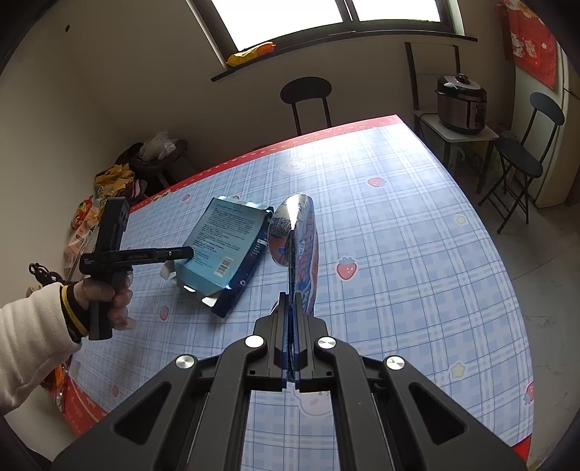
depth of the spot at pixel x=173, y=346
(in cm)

About 27.3 cm.

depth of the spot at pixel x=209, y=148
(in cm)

About 122.8 cm.

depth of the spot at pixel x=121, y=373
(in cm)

About 26.6 cm.

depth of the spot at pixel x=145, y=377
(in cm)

About 25.1 cm.

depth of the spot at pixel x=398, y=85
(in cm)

About 89.7 cm.

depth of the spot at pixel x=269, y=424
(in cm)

About 17.6 cm.

